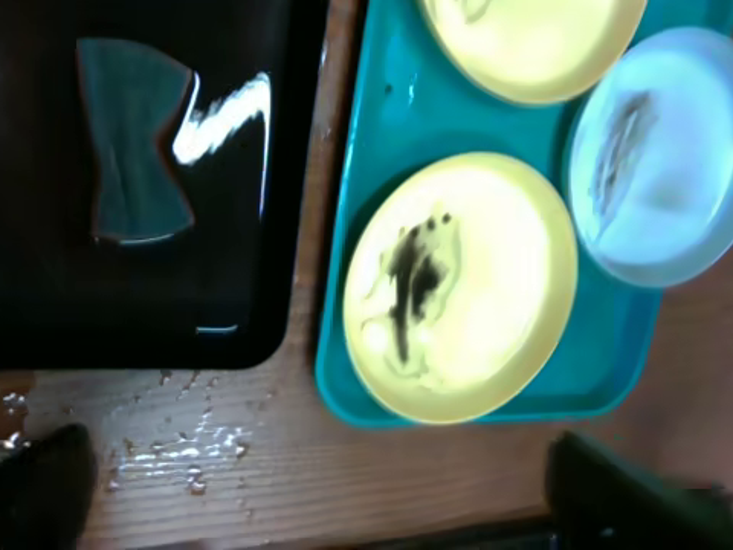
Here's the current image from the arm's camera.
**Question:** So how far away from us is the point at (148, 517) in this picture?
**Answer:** 0.296 meters

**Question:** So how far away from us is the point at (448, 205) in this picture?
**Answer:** 0.340 meters

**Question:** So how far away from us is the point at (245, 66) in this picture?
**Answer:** 0.264 meters

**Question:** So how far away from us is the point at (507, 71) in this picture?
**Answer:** 0.333 meters

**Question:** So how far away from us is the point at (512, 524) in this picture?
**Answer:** 0.440 meters

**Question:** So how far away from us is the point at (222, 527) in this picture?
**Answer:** 0.320 meters

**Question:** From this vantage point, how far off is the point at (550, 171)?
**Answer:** 0.373 meters

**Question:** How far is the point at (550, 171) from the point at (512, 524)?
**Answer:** 0.299 meters

